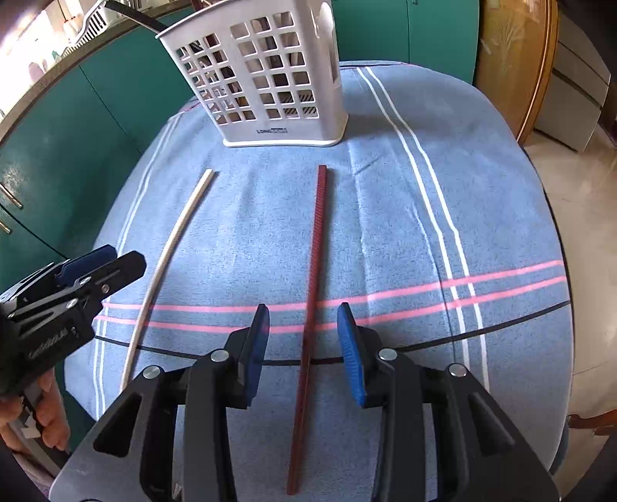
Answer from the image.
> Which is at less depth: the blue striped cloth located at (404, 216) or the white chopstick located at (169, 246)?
the blue striped cloth
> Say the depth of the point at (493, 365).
3.9 inches
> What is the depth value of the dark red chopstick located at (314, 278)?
6.0 inches
